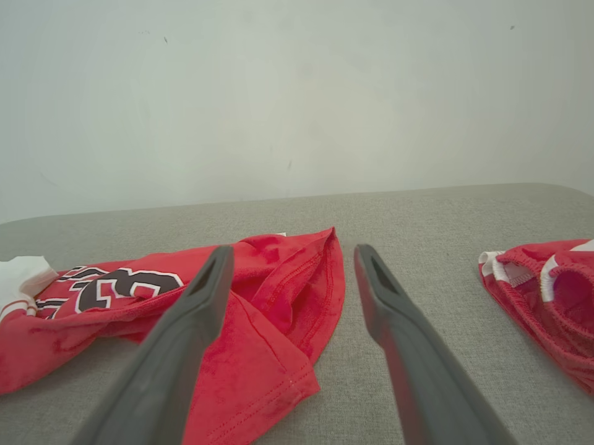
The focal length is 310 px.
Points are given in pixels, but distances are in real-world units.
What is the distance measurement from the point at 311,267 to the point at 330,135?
1.178 ft

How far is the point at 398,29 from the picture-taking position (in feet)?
1.488

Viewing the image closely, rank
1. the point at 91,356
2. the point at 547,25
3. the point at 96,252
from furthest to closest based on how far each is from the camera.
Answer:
the point at 547,25
the point at 96,252
the point at 91,356

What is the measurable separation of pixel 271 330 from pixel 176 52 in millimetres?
509

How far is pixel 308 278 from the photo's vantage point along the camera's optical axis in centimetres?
24.4

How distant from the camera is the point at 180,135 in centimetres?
58.1

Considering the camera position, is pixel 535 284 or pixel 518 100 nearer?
pixel 535 284

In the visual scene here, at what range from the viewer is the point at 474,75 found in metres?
0.470

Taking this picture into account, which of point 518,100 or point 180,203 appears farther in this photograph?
point 180,203

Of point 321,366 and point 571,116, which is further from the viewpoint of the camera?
point 571,116

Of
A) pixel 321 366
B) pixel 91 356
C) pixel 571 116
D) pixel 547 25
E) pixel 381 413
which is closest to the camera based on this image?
pixel 381 413

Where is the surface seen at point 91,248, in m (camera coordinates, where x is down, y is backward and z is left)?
(0.034, -0.385, 0.262)

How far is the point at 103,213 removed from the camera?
493 mm

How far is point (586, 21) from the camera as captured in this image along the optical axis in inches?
16.16

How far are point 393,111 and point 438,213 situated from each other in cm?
23.3

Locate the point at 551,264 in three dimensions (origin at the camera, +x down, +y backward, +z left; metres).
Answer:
(0.029, -0.202, -0.176)

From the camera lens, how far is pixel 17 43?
52.9 centimetres

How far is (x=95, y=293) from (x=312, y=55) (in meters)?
0.452

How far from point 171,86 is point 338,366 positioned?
0.537 meters

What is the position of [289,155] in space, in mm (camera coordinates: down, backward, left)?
(-127, -576, 14)

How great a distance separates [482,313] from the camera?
231mm

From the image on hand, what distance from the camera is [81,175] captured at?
654mm

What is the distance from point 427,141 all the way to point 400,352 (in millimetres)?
535
